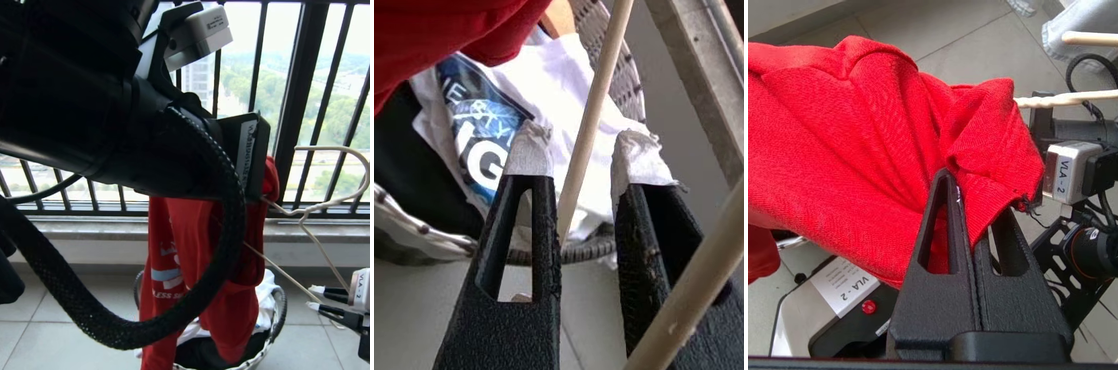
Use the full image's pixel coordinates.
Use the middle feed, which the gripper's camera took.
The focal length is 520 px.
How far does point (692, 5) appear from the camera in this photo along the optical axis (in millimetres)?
789

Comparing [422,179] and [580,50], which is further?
[580,50]

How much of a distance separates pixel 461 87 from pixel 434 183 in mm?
89

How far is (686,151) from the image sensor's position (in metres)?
0.850

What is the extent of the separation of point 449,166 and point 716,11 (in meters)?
0.550

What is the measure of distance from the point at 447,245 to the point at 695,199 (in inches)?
21.72

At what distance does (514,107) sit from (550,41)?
105 mm

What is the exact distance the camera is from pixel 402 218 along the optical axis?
414mm

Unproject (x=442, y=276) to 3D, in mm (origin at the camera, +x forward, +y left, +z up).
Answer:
(764, 173, -136)

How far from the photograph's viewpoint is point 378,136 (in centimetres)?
44.7

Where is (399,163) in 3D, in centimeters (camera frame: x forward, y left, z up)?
(44.7, 14.0, 1.9)

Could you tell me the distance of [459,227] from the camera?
452 millimetres

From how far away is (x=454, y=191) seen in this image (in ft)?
1.501

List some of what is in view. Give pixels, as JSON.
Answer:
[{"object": "hanger", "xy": [605, 66]}]

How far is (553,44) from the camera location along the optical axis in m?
0.541

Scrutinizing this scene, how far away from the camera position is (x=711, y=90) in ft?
2.523
